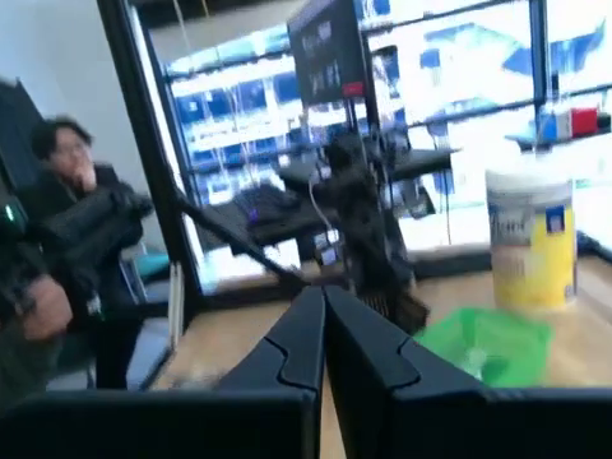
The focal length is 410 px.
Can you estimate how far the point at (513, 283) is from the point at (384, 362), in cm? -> 59 centimeters
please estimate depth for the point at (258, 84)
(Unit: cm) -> 339 centimeters
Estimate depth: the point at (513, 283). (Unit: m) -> 0.59 meters
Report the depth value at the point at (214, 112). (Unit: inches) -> 137 inches
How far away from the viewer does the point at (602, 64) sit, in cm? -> 326 centimeters
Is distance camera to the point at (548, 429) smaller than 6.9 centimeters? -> yes
